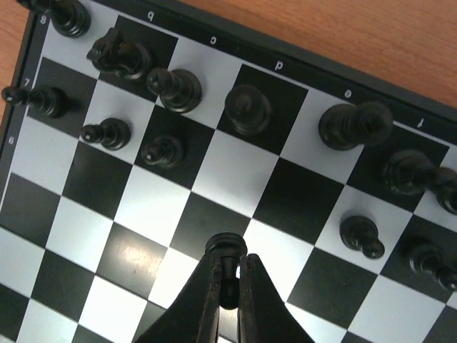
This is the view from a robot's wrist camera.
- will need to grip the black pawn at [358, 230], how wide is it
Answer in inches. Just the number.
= 0.6
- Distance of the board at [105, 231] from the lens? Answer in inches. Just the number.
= 5.7
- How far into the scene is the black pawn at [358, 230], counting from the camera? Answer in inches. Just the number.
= 4.6
